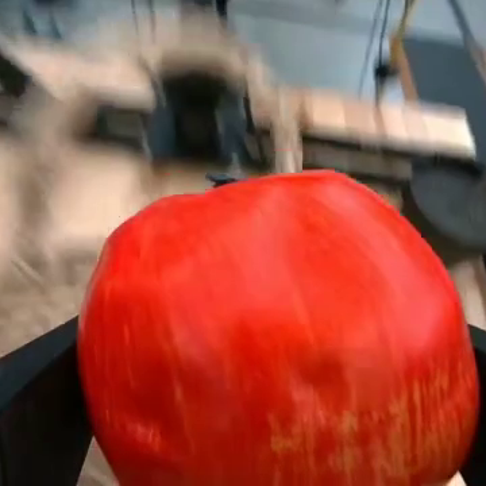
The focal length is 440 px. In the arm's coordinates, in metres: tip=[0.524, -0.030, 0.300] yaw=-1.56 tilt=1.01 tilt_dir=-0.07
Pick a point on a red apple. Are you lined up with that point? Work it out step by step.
Red apple: pixel (274, 331)
Where the gripper would land if lowered vertically: (266, 318)
Error right in the image: about -0.007 m
Error up in the image: about -0.020 m
Image right, in the arm's axes = (cos(yaw), sin(yaw)) = (cos(-1.56), sin(-1.56)) = (0.011, -1.000)
Image up, in the arm's axes = (-sin(yaw), cos(yaw)) = (1.000, 0.011)
Move = error right * image right + error up * image up = -0.007 * (0.011, -1.000) + (-0.020) * (1.000, 0.011) = (-0.020, 0.007) m
Goal = tip + move = (0.524, -0.030) + (-0.020, 0.007) = (0.504, -0.023) m
Distance to move = sqrt((-0.020)^2 + 0.007^2) = 0.021 m
Lined up (within 0.02 m)? 0.021 >= 0.02, so no
